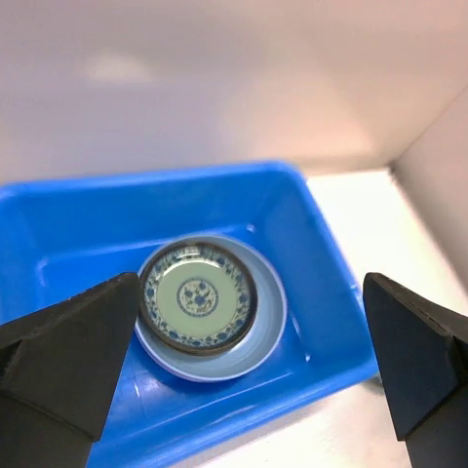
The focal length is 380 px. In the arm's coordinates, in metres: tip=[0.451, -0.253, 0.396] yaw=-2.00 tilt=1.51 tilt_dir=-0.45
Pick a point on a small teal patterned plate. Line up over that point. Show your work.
Small teal patterned plate: pixel (198, 290)
Spot straight below the gripper: (157, 427)
Offset right in the picture ≈ 0.022 m
Offset up in the picture ≈ 0.157 m
Picture right, in the arm's axes = (cos(yaw), sin(yaw)) = (cos(-2.00), sin(-2.00)) = (-0.416, -0.909)
Picture up, in the arm's axes = (-sin(yaw), cos(yaw)) = (0.909, -0.416)
Move = offset right * picture right + offset up * picture up = 0.022 * (-0.416, -0.909) + 0.157 * (0.909, -0.416) = (0.134, -0.085) m
Goal = tip + move = (0.451, -0.253) + (0.134, -0.085) = (0.585, -0.338) m
Length of the move = sqrt(0.134^2 + (-0.085)^2) = 0.159 m
Lined up before the move (within 0.02 m)? 0.159 >= 0.02, so no
